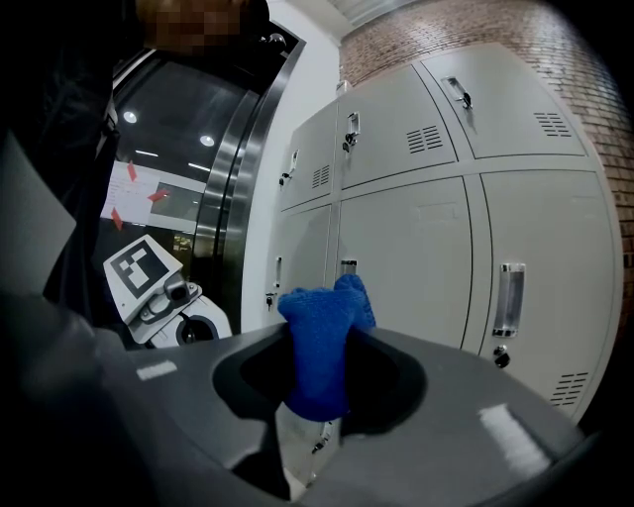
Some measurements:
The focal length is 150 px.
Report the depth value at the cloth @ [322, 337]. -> 3.1 in
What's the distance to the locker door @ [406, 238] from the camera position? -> 8.1 in
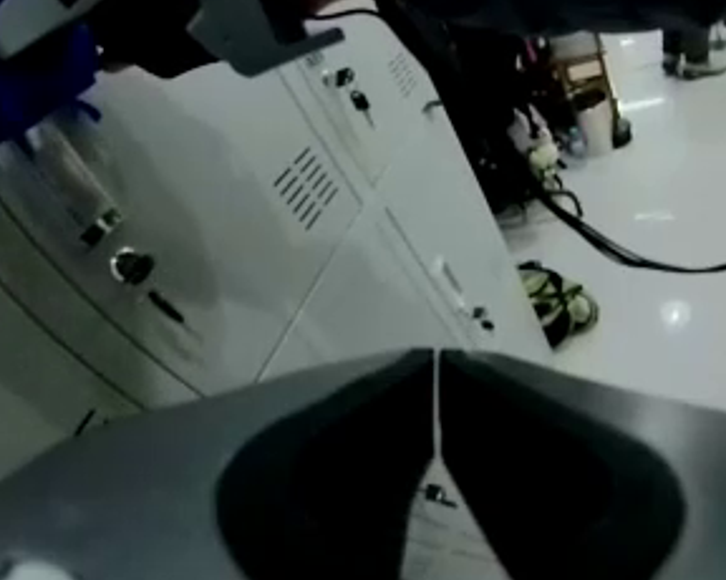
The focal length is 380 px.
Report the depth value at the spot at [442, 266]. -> 22.0 in
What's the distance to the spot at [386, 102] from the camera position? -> 18.1 in
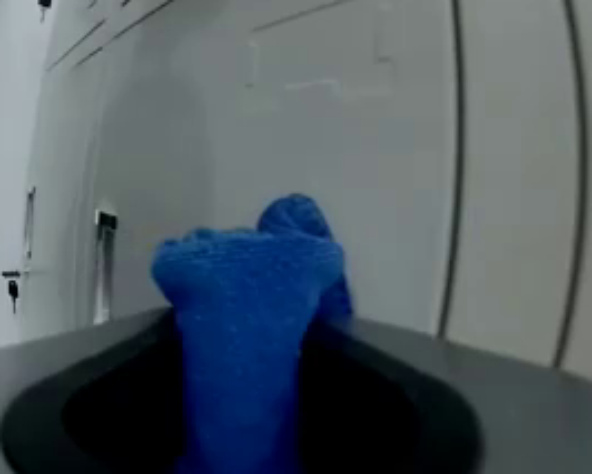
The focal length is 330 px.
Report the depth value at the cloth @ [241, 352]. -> 3.7 in
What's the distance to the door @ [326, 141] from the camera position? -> 4.3 in
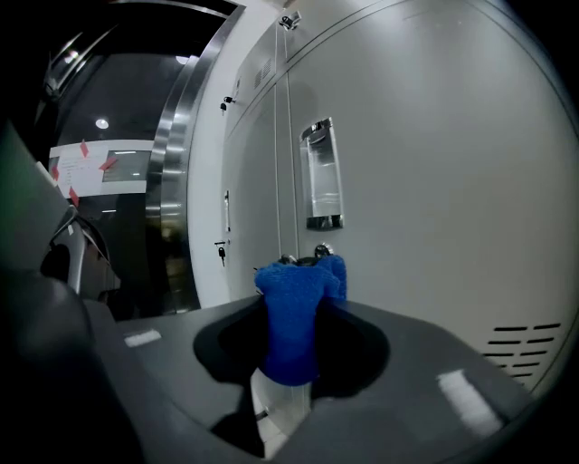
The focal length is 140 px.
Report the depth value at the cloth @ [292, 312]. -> 3.4 in
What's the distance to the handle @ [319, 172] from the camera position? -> 4.8 in
